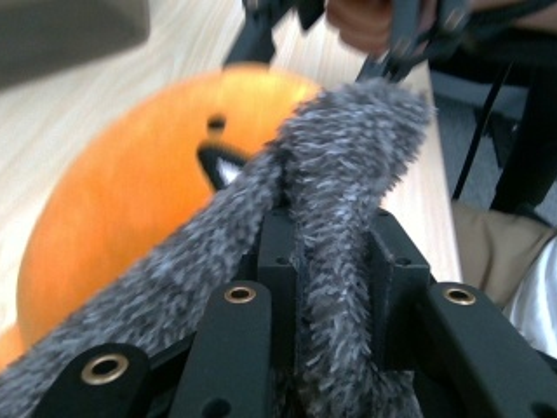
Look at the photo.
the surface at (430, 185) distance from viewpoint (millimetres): 267
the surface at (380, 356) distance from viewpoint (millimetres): 78
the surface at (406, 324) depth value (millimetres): 76
